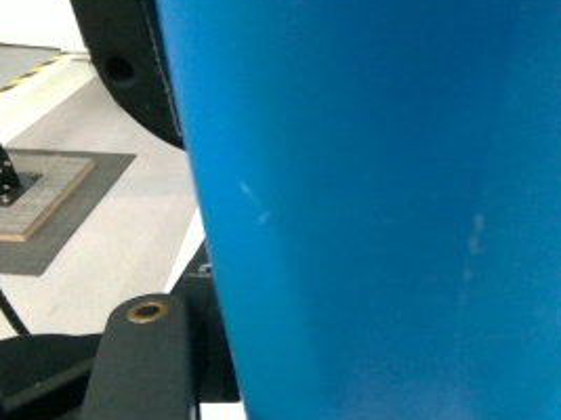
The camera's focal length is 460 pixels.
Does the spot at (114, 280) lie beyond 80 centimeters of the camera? yes
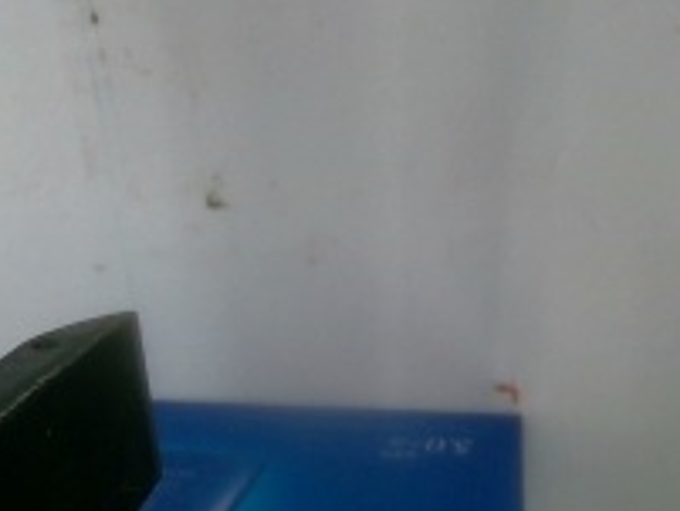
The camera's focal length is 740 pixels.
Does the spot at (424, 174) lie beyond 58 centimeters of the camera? no
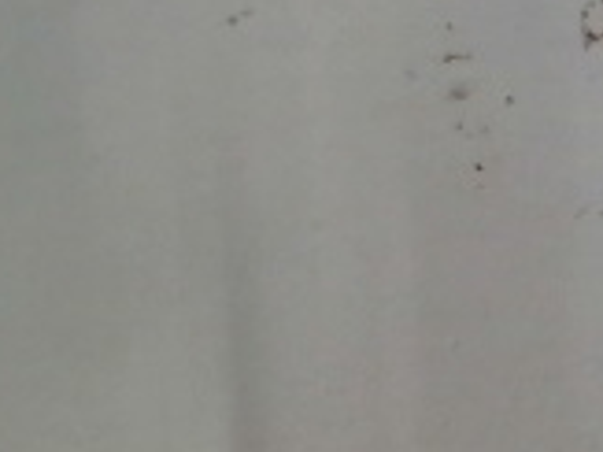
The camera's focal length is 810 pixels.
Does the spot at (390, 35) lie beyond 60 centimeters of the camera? no
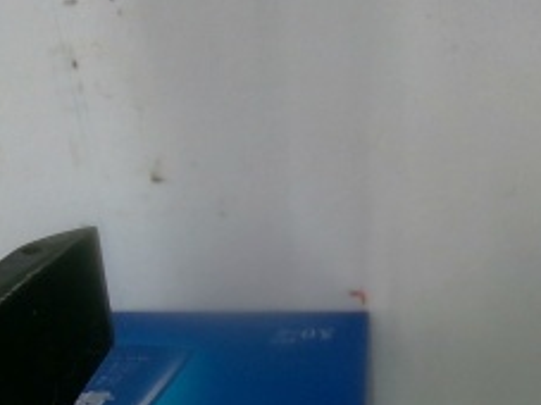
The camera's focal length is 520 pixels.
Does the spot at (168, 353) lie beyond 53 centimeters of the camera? no
